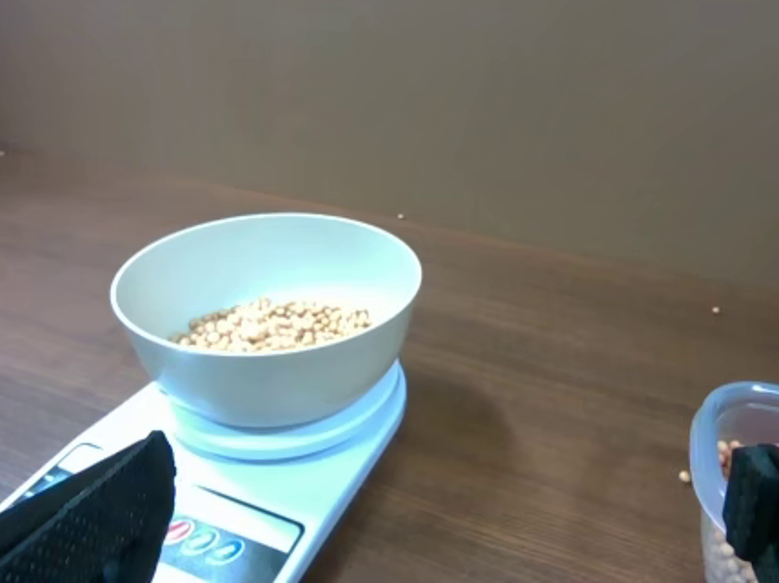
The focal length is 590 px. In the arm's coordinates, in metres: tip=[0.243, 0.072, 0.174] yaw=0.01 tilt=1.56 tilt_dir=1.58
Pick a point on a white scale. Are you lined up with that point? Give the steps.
White scale: at (258, 476)
Going straight down, the gripper lands: below the image
Error right in the image ≈ -0.094 m
Error up in the image ≈ 0.153 m
Image right, in the arm's axes = (cos(yaw), sin(yaw)) = (cos(0.01), sin(0.01)) = (1.000, 0.010)
Image up, in the arm's axes = (-sin(yaw), cos(yaw)) = (-0.010, 1.000)
Move = error right × image right + error up × image up = -0.094 × (1.000, 0.010) + 0.153 × (-0.010, 1.000) = (-0.096, 0.152) m
Goal = tip + move = (0.243, 0.072) + (-0.096, 0.152) = (0.147, 0.224) m
Distance to move = √((-0.096)² + 0.152²) = 0.180 m
Lined up (within 0.02 m)? 0.180 ≥ 0.02, so no
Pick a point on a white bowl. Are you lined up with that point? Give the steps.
White bowl: at (269, 275)
Going straight down, the gripper lands: below the image
Error right in the image ≈ -0.128 m
Error up in the image ≈ 0.292 m
Image right, in the arm's axes = (cos(yaw), sin(yaw)) = (cos(0.01), sin(0.01)) = (1.000, 0.010)
Image up, in the arm's axes = (-sin(yaw), cos(yaw)) = (-0.010, 1.000)
Move = error right × image right + error up × image up = -0.128 × (1.000, 0.010) + 0.292 × (-0.010, 1.000) = (-0.131, 0.291) m
Goal = tip + move = (0.243, 0.072) + (-0.131, 0.291) = (0.112, 0.363) m
Distance to move = √((-0.131)² + 0.291²) = 0.319 m
Lined up (within 0.02 m)? 0.319 ≥ 0.02, so no
